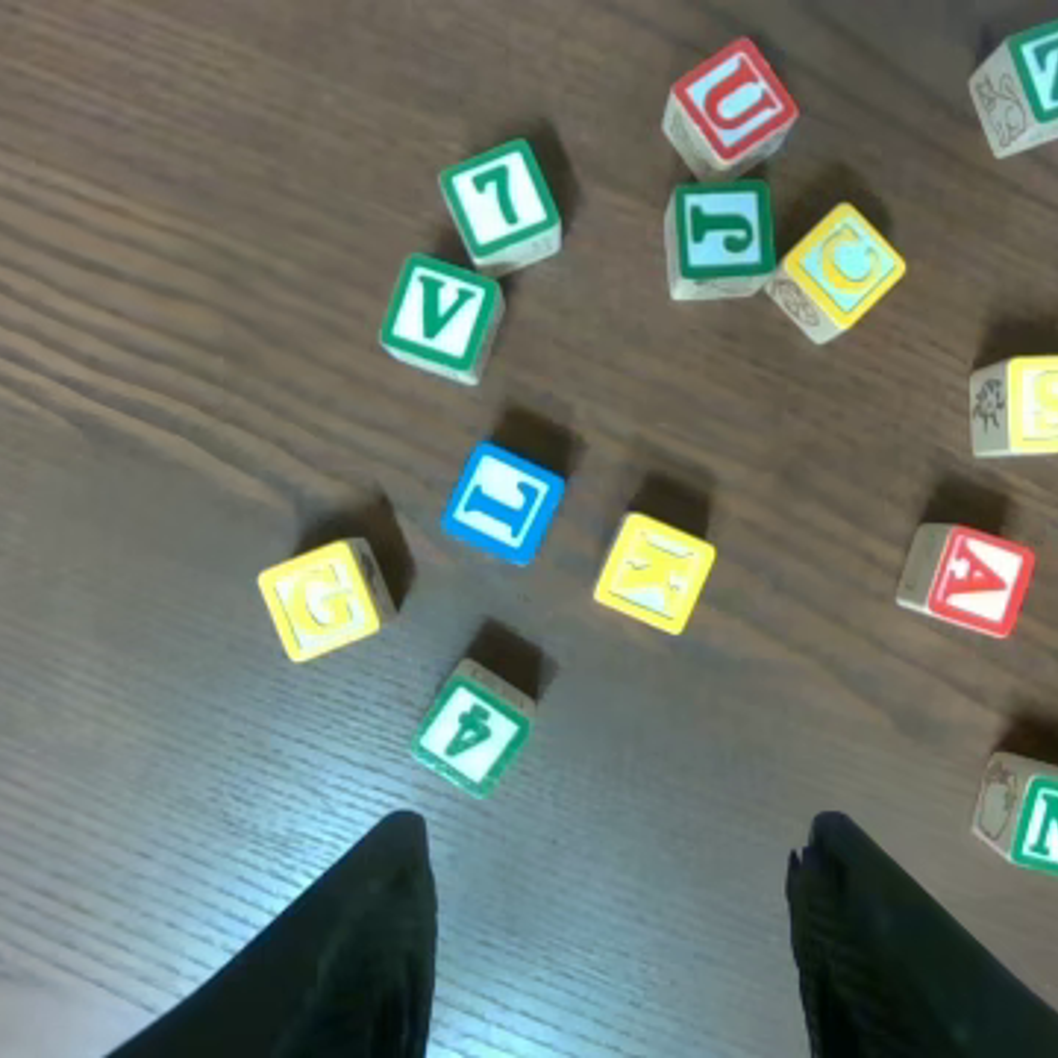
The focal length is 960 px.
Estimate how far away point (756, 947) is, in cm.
33.3
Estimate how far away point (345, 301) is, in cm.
32.3
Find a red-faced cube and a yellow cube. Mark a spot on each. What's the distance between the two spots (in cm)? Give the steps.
Red-faced cube: at (727, 107), depth ≈ 29.7 cm
Yellow cube: at (662, 559), depth ≈ 29.9 cm
Gap in the image plane ≈ 14.3 cm
Depth gap = 29.9 − 29.7 = 0.2 cm
Straight-line distance = √(gap in the image plane² + depth gap²) = √(14.3² + 0.2²) = 14.3 cm
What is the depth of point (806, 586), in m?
0.332
